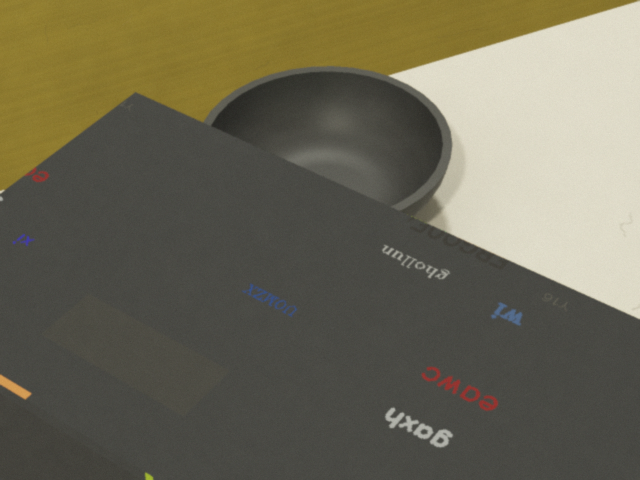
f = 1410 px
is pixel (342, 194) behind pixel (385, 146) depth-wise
no
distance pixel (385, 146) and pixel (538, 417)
Roughly 11.3 inches in a straight line.
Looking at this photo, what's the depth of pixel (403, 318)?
It's roughly 7.8 inches from the lens.
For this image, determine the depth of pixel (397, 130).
The camera is 18.3 inches from pixel (397, 130).
